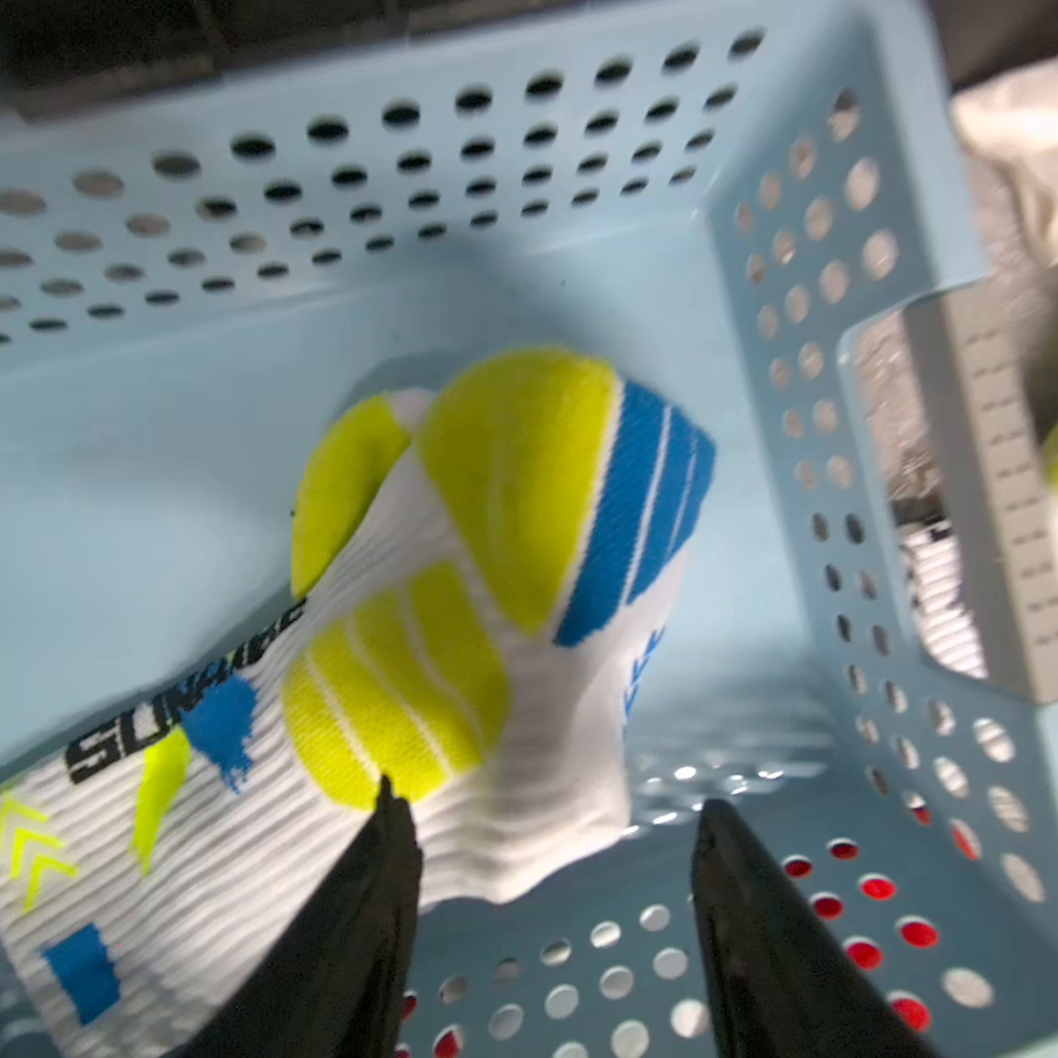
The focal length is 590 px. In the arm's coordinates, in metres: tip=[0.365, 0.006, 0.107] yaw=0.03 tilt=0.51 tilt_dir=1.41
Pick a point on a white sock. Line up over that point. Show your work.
White sock: pixel (450, 666)
Spot straight below the gripper: (548, 783)
Gap right in the picture ≈ -0.018 m
Gap up in the picture ≈ 0.020 m
Picture right, in the arm's axes = (cos(yaw), sin(yaw)) = (cos(0.03), sin(0.03)) = (1.000, 0.030)
Picture up, in the arm's axes = (-sin(yaw), cos(yaw)) = (-0.030, 1.000)
Move = gap right × picture right + gap up × picture up = -0.018 × (1.000, 0.030) + 0.020 × (-0.030, 1.000) = (-0.019, 0.019) m
New position = tip + move = (0.365, 0.006) + (-0.019, 0.019) = (0.346, 0.025) m
Length of the move = √((-0.019)² + 0.019²) = 0.027 m
Lined up before the move (within 0.02 m)? 0.027 ≥ 0.02, so no
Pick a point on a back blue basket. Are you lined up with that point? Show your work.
Back blue basket: pixel (56, 332)
Spot straight below the gripper: (548, 783)
Gap right in the picture ≈ -0.129 m
Gap up in the picture ≈ 0.096 m
Picture right, in the arm's axes = (cos(yaw), sin(yaw)) = (cos(0.03), sin(0.03)) = (1.000, 0.030)
Picture up, in the arm's axes = (-sin(yaw), cos(yaw)) = (-0.030, 1.000)
Move = gap right × picture right + gap up × picture up = -0.129 × (1.000, 0.030) + 0.096 × (-0.030, 1.000) = (-0.132, 0.092) m
New position = tip + move = (0.365, 0.006) + (-0.132, 0.092) = (0.233, 0.098) m
Length of the move = √((-0.132)² + 0.092²) = 0.161 m
Lined up (within 0.02 m)? 0.161 ≥ 0.02, so no
